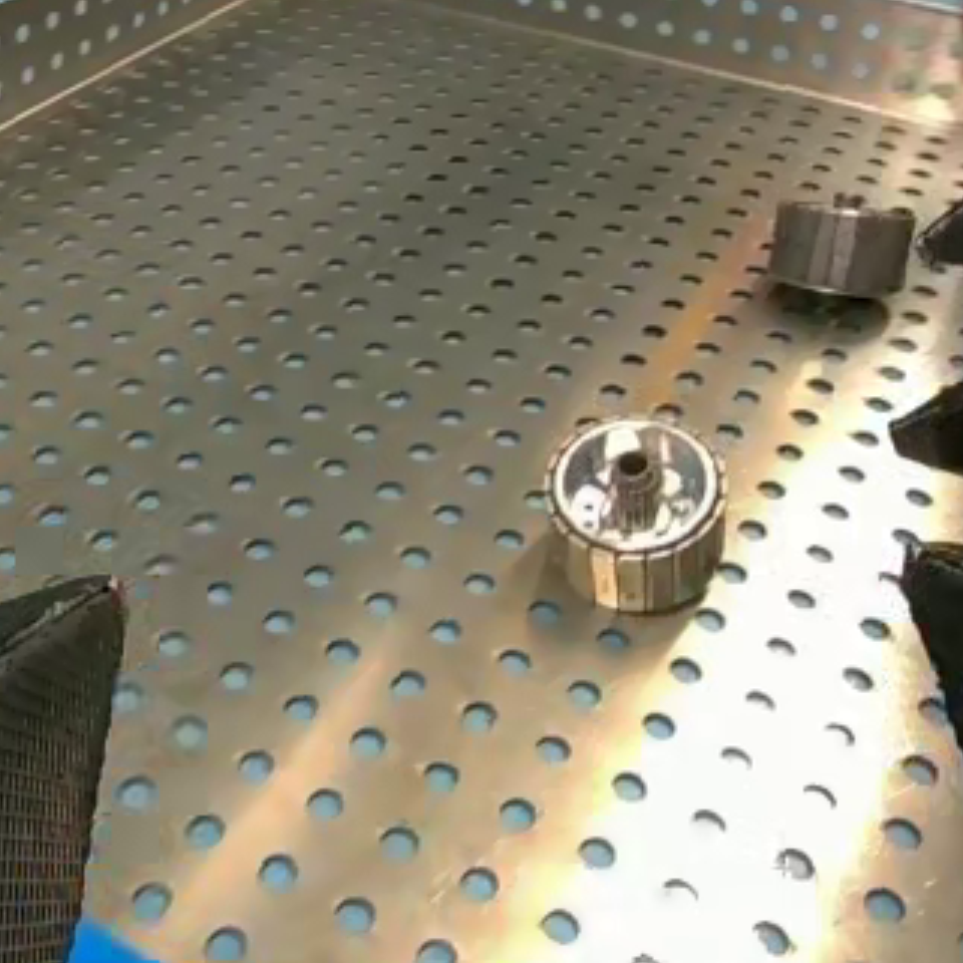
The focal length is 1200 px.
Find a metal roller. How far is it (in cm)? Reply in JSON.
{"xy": [838, 248], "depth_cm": 31.9}
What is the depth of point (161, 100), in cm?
39.9
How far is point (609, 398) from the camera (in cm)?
29.2
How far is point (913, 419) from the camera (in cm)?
19.6
